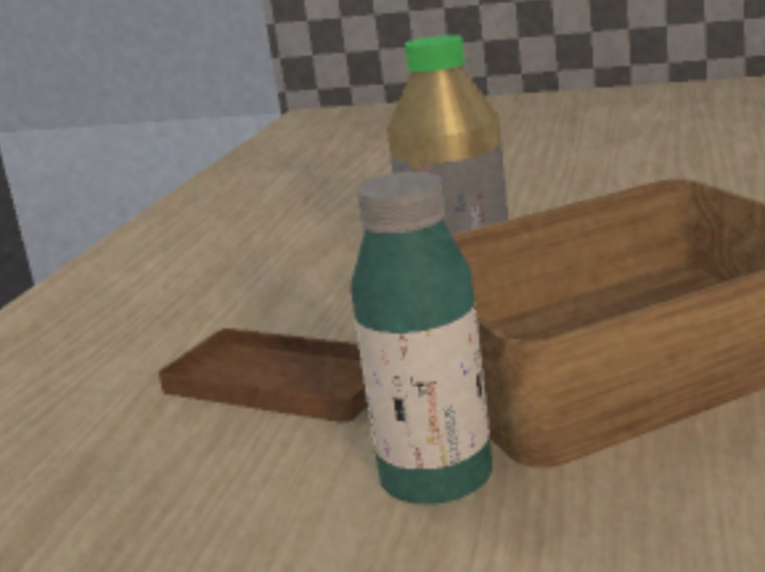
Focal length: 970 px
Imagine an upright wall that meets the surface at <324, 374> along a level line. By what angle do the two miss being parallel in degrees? 90
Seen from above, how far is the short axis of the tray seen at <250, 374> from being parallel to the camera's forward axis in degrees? 29
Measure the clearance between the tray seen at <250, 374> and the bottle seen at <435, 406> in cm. 3.5
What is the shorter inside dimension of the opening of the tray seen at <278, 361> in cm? 4.8
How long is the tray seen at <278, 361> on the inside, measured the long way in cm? 10.4
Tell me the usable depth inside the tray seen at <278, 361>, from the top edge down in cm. 0.8
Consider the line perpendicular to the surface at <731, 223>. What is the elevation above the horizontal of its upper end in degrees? 0
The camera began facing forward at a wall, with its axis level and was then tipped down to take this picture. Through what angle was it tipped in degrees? 22
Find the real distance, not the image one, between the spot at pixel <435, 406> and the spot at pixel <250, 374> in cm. 15.4
